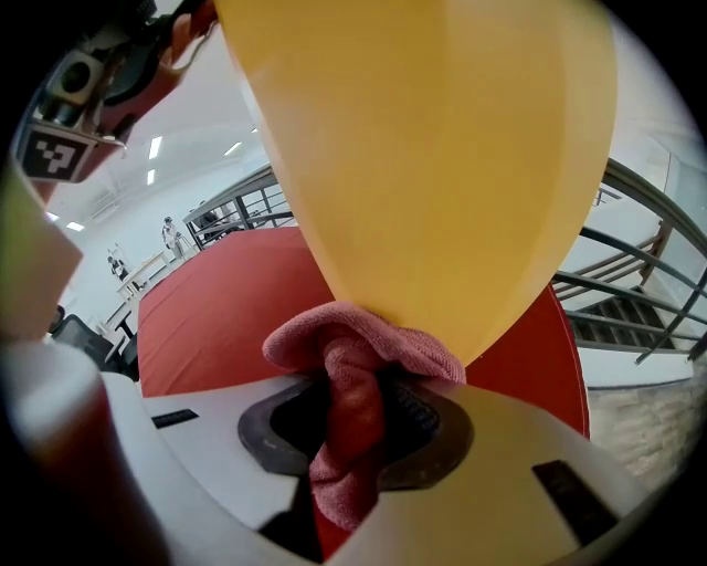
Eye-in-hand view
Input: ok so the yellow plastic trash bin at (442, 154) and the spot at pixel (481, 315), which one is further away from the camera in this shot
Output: That's the spot at pixel (481, 315).
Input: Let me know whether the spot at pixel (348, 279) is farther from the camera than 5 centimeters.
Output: Yes.
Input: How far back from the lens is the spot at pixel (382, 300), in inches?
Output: I'd say 2.8 inches.
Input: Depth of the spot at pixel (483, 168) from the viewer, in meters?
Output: It's about 0.036 meters away.
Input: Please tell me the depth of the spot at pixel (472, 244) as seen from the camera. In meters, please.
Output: Depth: 0.049 meters.
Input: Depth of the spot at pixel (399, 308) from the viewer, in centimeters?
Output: Around 7.2 centimeters.
